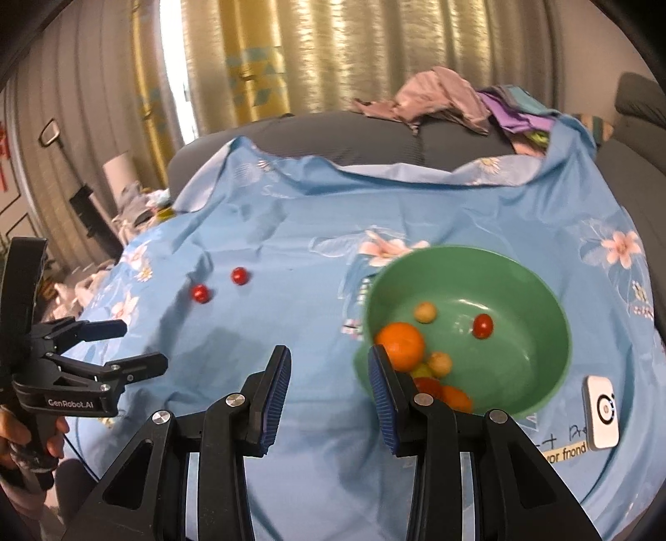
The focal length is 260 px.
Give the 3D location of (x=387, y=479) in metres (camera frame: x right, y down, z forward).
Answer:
(0.045, 0.157, 0.161)

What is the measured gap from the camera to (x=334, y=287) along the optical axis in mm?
356

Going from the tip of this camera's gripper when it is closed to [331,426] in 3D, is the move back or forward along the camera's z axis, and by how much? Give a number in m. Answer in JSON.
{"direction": "forward", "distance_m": 0.058}

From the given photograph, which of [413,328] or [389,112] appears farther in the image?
[389,112]

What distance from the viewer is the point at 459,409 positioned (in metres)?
0.170

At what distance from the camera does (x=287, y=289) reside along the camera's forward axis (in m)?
0.365

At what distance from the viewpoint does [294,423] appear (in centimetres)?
19.3

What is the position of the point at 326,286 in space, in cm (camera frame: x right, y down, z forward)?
(-0.7, 0.2, 36.0)

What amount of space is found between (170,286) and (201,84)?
0.967 m

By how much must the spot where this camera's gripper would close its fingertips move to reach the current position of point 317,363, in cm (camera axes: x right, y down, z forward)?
(-1.6, 4.7, 13.6)

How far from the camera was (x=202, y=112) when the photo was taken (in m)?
0.813

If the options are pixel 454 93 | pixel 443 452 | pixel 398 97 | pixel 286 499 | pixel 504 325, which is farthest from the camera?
pixel 398 97

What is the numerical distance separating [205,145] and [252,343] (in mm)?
661

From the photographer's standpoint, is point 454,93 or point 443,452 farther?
point 454,93

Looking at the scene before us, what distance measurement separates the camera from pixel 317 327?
0.306m

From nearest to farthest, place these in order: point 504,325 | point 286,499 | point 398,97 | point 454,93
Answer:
point 286,499 → point 504,325 → point 454,93 → point 398,97

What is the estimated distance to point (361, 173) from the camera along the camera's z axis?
576 mm

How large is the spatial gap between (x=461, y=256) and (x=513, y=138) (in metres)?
0.541

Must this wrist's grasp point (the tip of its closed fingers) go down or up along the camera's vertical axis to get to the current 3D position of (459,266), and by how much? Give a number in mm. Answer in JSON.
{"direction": "up", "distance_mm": 59}

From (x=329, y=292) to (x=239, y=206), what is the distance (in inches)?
14.07

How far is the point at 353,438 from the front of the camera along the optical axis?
0.591 feet

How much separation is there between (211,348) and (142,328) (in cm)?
15.2

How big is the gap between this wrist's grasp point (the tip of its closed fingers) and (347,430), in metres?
0.098

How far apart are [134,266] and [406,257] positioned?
564mm

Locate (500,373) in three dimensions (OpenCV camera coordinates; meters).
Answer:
(0.177, 0.093, 0.216)

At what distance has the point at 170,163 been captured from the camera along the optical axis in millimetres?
647

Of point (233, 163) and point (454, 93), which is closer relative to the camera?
point (454, 93)
